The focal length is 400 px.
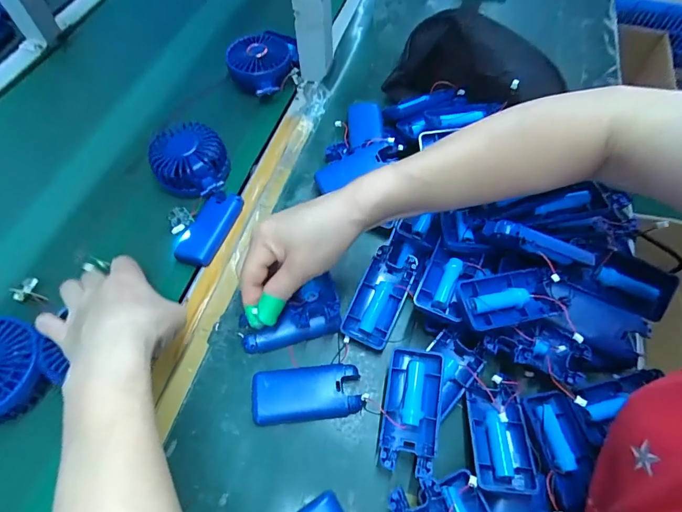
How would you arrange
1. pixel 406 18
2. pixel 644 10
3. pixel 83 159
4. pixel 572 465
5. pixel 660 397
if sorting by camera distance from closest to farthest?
pixel 660 397 < pixel 572 465 < pixel 83 159 < pixel 406 18 < pixel 644 10

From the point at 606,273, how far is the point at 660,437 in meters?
0.168

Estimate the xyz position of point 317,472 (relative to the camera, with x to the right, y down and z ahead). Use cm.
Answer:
(-2.0, 18.2, 33.6)

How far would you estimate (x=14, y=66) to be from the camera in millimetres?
585

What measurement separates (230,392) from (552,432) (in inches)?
10.91

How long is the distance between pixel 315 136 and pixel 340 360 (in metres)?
0.290

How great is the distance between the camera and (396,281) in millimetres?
391

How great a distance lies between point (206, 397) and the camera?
0.355m

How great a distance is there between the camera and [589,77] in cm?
57.0

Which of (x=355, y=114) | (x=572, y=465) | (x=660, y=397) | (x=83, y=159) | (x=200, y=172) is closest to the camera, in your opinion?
(x=660, y=397)

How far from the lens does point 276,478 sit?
0.330 meters

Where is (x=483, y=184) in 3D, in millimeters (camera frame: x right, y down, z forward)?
(116, -58, 325)

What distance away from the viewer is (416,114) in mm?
486

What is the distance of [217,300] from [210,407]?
101mm

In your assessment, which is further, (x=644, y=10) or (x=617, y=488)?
(x=644, y=10)

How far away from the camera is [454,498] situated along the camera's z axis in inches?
11.96

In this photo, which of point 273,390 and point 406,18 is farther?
point 406,18

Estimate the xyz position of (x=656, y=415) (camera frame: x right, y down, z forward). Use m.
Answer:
(0.188, 0.095, 0.238)

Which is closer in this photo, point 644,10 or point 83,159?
point 83,159

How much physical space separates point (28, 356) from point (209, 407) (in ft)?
0.516

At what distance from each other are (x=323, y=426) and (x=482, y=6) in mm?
697

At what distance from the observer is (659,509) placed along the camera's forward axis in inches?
8.46

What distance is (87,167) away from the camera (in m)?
0.580
